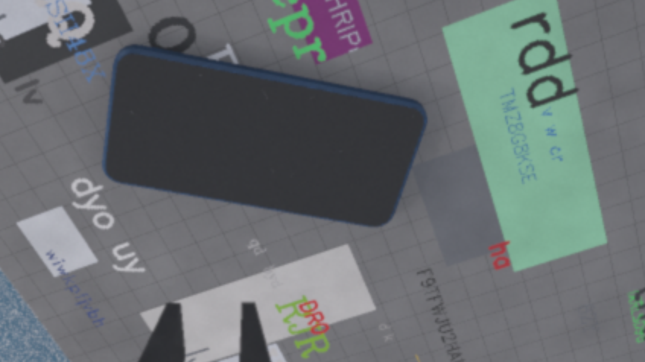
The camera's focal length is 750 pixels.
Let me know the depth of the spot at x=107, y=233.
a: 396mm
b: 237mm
a
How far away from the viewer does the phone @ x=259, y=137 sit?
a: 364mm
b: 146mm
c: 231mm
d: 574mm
a
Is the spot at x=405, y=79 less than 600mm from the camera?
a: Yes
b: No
a
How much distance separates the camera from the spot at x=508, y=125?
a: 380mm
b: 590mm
a
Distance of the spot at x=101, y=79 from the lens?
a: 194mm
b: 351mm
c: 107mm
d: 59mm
b
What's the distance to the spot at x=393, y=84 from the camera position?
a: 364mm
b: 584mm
a
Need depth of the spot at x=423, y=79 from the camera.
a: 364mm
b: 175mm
a
